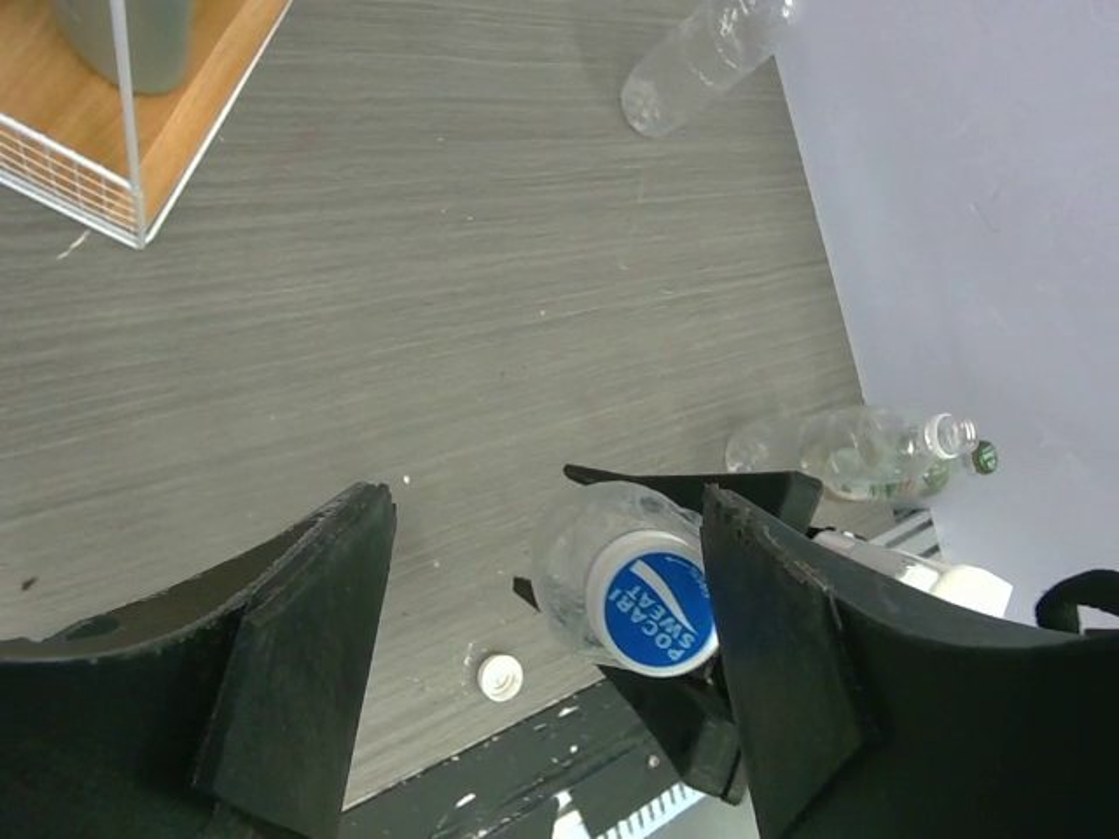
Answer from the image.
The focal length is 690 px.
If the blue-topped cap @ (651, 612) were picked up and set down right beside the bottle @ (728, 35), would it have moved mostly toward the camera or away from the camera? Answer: away from the camera
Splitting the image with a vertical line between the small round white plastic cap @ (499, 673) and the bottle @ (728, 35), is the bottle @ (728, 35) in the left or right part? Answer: right
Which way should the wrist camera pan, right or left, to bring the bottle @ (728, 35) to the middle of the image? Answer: right
